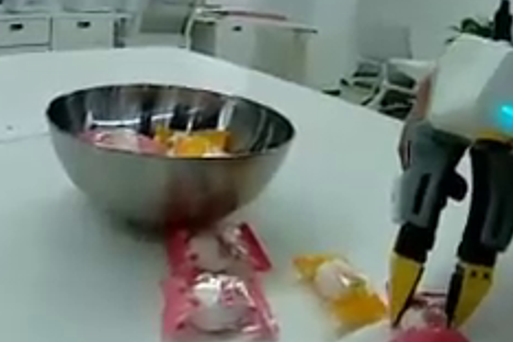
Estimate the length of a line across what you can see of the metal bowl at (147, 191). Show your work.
Physical span ≈ 15.9 cm
Edges: (58, 156), (283, 156)
Apparent span = 283 − 58 = 225 px
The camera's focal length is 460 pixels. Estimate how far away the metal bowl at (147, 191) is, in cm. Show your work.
Distance from the camera = focal length × physical span ÷ apparent span = 460 × 15.9 ÷ 225 = 32.5 cm
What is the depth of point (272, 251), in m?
0.367
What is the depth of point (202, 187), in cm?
30.3
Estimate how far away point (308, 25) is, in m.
4.023
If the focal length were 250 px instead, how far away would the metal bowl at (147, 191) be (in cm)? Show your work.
Distance from the camera = focal length × physical span ÷ apparent span = 250 × 15.9 ÷ 225 = 17.7 cm
